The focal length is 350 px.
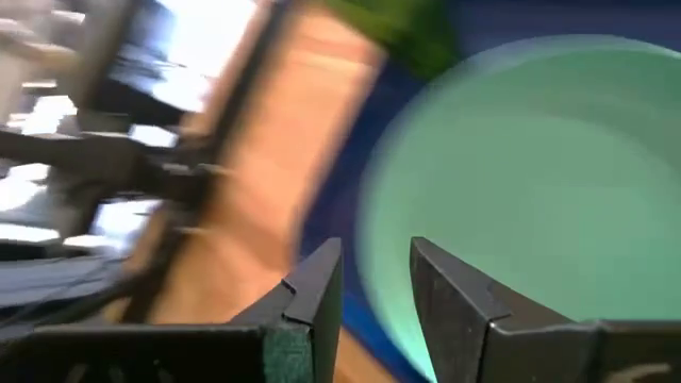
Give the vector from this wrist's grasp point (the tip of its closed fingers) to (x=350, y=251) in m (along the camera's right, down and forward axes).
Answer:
(-0.007, 0.041, 0.238)

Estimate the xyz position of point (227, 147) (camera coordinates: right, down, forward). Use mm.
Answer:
(-191, -73, 550)

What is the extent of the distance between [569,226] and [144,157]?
1.762 ft

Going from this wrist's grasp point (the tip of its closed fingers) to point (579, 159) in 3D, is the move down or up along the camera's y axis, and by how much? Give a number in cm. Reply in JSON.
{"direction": "up", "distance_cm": 4.2}

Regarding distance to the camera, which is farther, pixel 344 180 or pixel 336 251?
pixel 344 180

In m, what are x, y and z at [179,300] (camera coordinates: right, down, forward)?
(-0.258, 0.166, 0.527)

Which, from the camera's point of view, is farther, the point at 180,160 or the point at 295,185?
the point at 180,160

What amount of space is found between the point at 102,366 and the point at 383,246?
0.275 m

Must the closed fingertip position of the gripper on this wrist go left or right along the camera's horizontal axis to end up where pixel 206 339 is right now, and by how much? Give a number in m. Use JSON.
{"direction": "left", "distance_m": 0.024}

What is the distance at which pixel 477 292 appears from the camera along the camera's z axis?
70mm

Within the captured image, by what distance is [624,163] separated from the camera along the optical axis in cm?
22.2

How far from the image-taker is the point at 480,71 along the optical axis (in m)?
0.268

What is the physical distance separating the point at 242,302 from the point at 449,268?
0.405 metres

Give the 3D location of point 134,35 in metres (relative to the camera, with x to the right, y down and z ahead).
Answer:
(-0.487, -0.361, 0.783)

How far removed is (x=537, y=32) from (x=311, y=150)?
25.9 cm

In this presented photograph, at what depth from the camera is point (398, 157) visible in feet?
1.015

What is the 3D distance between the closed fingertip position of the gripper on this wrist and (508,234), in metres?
0.183

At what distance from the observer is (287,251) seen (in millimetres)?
406

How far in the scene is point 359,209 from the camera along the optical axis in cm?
35.3

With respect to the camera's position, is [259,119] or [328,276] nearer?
[328,276]

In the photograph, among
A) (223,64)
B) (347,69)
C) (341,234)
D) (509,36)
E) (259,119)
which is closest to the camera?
(509,36)

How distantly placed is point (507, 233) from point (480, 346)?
21.6cm

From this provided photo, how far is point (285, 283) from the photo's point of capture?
0.238ft

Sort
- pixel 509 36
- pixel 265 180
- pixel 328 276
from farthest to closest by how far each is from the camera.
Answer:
pixel 265 180 → pixel 509 36 → pixel 328 276

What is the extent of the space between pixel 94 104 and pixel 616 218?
952 millimetres

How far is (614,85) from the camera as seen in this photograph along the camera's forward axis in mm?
220

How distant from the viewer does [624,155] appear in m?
0.223
